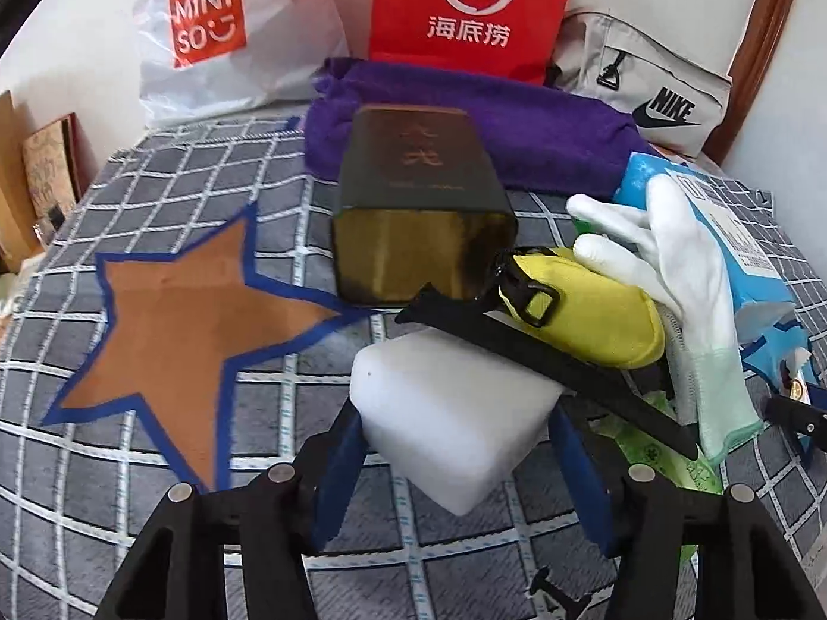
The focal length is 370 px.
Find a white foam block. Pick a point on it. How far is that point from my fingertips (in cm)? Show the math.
Where the fingertips would meet: pixel (460, 403), depth ≈ 13.1 cm
White foam block: pixel (454, 414), depth ≈ 9.3 cm
Ahead = object depth − fingertip depth = 9.3 − 13.1 = -3.8 cm
Right of the fingertips ≈ -0.1 cm
Down from the fingertips ≈ -0.7 cm
Total distance = √(ahead² + right² + down²) = √((-3.8)² + (-0.1)² + (-0.7)²) = 3.9 cm
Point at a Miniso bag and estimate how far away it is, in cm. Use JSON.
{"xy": [246, 41], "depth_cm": 22.2}
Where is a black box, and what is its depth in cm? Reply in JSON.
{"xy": [425, 210], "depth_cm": 14.0}
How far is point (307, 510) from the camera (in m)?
0.066
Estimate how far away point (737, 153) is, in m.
0.575
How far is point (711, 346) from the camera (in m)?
0.145
